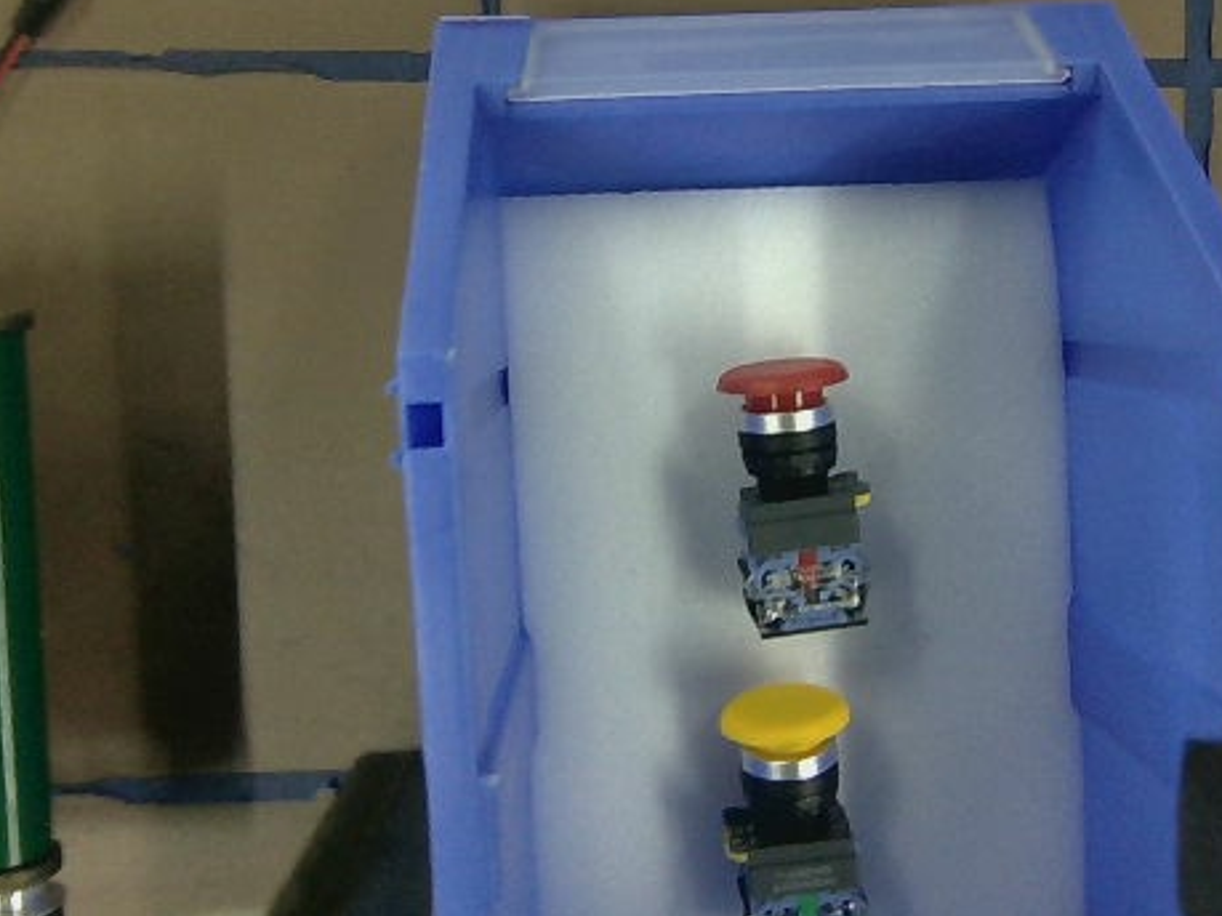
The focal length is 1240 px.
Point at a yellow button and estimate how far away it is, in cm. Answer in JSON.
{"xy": [786, 722], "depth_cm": 36.2}
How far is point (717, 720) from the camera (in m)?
0.392
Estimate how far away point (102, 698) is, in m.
0.407
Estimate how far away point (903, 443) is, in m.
0.394
